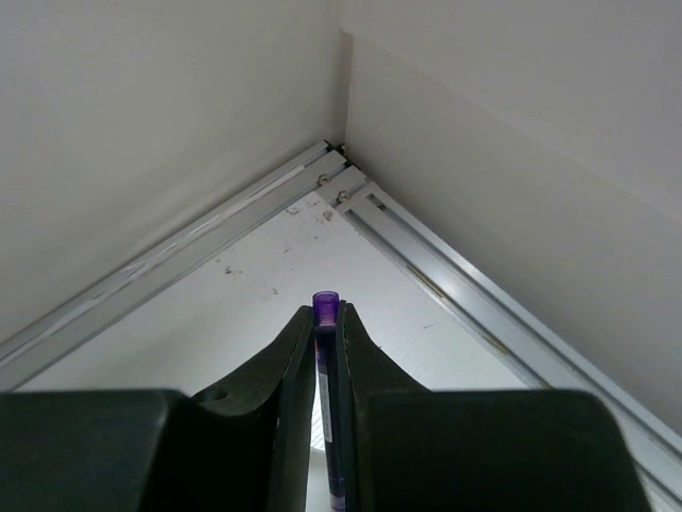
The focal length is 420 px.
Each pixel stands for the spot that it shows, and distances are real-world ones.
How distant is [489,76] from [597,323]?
0.209 meters

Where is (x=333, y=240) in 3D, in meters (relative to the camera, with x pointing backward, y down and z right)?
(-0.377, -0.016, -0.009)

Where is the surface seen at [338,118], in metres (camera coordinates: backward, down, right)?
(-0.435, -0.145, -0.005)

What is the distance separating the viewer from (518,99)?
0.863 feet

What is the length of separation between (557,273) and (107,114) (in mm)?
342

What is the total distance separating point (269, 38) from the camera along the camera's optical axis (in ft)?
1.010

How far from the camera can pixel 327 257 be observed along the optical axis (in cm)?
36.8

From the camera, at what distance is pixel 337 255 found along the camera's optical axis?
1.211 ft

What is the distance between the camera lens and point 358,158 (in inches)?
17.79

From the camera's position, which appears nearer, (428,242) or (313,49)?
(313,49)

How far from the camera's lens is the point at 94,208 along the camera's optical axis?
307 millimetres

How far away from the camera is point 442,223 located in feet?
1.313

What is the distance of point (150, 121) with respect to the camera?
288 millimetres

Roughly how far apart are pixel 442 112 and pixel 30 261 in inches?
12.73

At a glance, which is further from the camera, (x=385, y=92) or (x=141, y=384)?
(x=385, y=92)

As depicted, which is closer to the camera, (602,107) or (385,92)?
(602,107)

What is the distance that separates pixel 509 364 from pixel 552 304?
0.217 ft

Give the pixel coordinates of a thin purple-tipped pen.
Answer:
[325,304]
